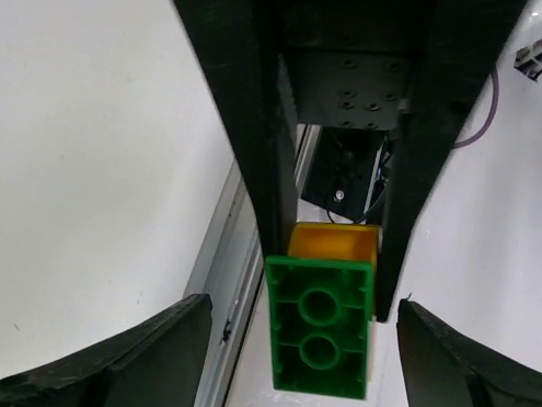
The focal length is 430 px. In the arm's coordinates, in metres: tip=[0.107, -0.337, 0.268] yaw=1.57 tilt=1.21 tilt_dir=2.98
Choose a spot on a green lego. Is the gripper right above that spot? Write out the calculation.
Green lego: at (321, 326)
Where the gripper would land: (301, 306)
Offset right in the image ≈ 0.003 m
Offset up in the image ≈ -0.008 m
Image right, in the arm's axes = (cos(yaw), sin(yaw)) = (cos(1.57), sin(1.57)) = (0.001, 1.000)
Image up, in the arm's axes = (-sin(yaw), cos(yaw)) = (-1.000, 0.001)
Move = offset right × image right + offset up × image up = 0.003 × (0.001, 1.000) + (-0.008) × (-1.000, 0.001) = (0.008, 0.003) m
Goal = tip + move = (0.107, -0.337) + (0.008, 0.003) = (0.115, -0.334) m
Length of the move = √(0.008² + 0.003²) = 0.009 m
Lined up (within 0.02 m)? 0.009 < 0.02, so yes
